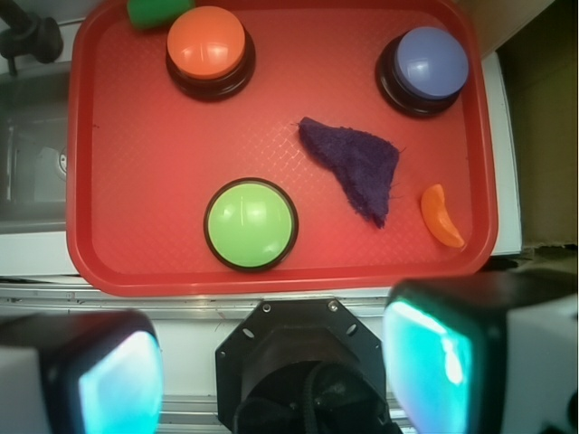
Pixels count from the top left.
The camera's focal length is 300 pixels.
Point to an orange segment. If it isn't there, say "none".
(442, 217)
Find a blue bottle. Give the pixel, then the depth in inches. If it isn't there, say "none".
none
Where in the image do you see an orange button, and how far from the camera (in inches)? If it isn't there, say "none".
(205, 42), 10.1 inches
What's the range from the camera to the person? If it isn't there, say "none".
none
